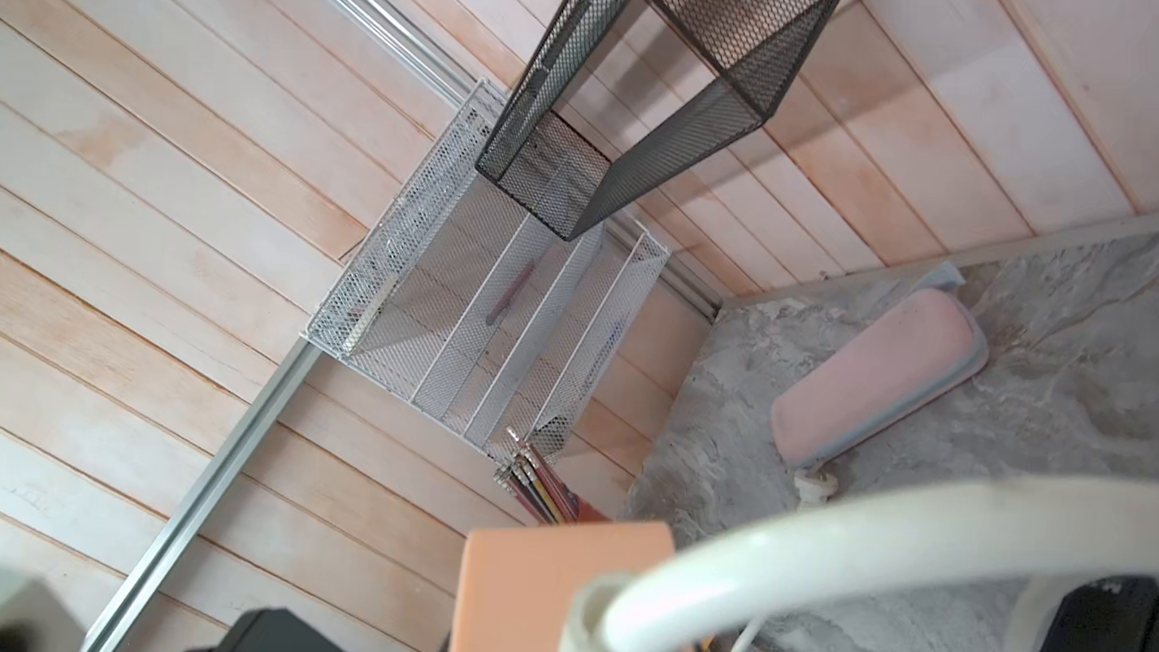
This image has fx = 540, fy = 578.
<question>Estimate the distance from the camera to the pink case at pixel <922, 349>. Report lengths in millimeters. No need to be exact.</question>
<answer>415 millimeters</answer>
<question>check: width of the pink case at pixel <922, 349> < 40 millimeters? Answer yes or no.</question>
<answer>No</answer>
